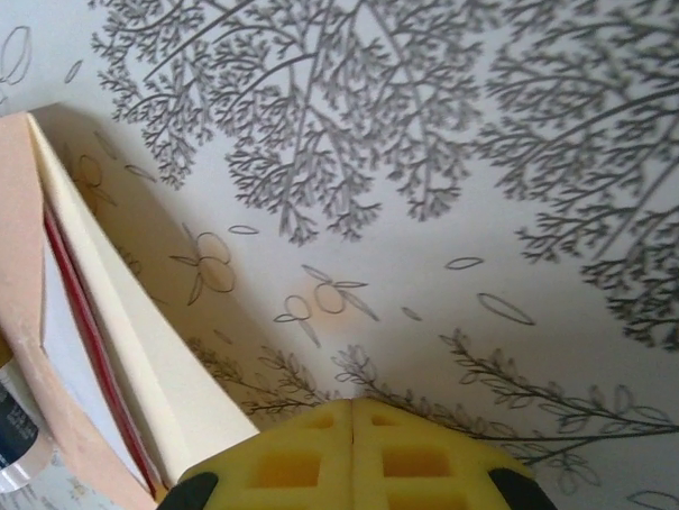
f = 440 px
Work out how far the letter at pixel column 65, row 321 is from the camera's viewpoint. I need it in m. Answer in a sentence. The range from the camera to the letter at pixel column 65, row 321 is 0.132 m.
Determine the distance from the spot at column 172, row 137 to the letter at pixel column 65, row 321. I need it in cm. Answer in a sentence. In the real scene, the spot at column 172, row 137 and the letter at pixel column 65, row 321 are separated by 7.7 cm, point to point.
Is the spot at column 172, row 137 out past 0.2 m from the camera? No.
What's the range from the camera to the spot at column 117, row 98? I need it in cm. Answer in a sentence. The spot at column 117, row 98 sits 9.5 cm from the camera.
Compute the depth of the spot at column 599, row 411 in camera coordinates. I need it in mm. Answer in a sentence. Relative to the camera, the spot at column 599, row 411 sits at a depth of 67 mm.
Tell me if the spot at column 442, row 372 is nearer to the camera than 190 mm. Yes.
